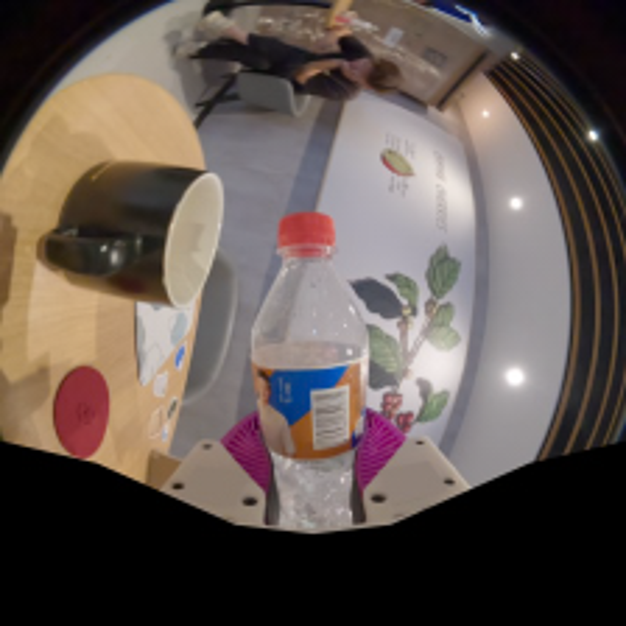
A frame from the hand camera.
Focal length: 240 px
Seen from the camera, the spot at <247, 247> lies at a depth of 1.25 m.
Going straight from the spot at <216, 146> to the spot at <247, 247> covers 0.79 m.
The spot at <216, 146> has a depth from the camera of 1.23 m.
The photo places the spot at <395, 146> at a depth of 1.45 m.
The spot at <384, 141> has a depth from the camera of 1.44 m.
